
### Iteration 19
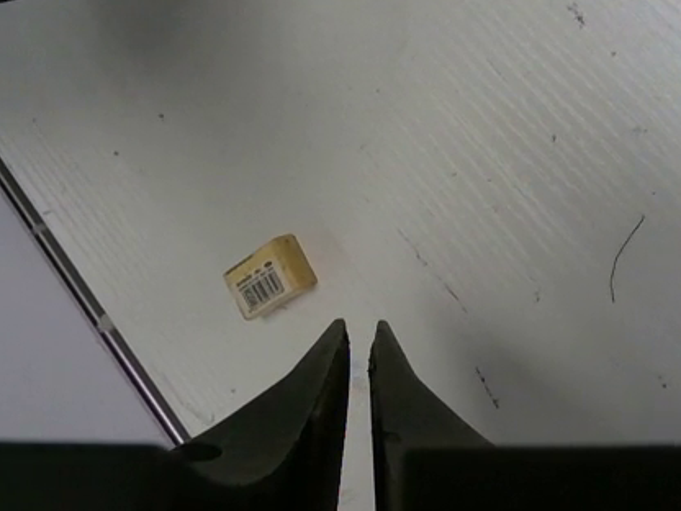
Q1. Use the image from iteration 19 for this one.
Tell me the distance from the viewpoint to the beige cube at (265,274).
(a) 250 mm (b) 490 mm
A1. a


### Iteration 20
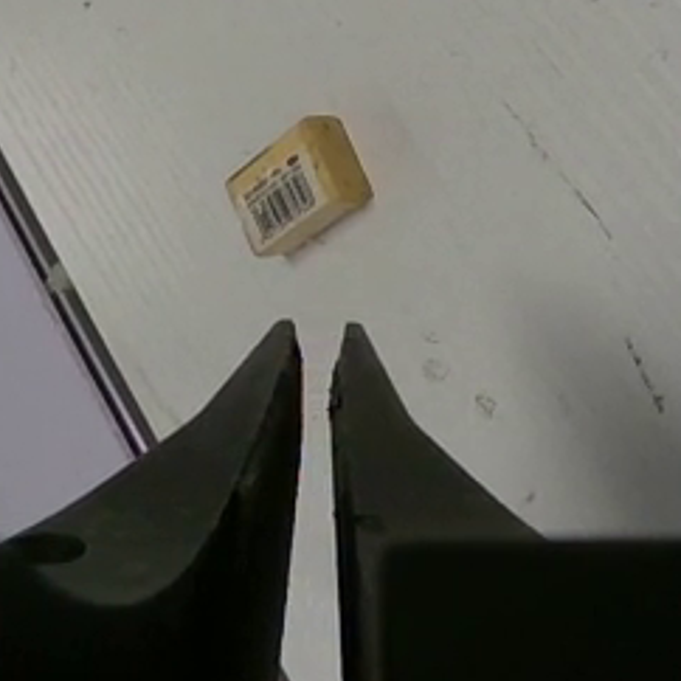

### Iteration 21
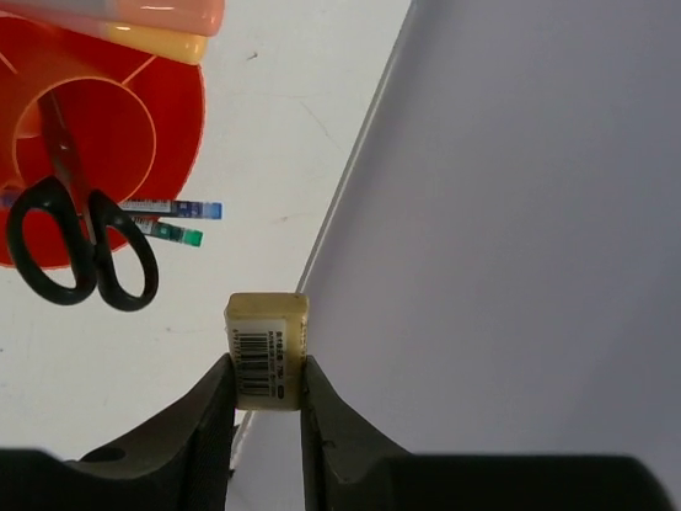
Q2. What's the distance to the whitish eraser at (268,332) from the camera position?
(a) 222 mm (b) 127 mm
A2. b

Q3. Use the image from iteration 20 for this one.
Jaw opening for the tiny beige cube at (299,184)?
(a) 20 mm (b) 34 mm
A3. b

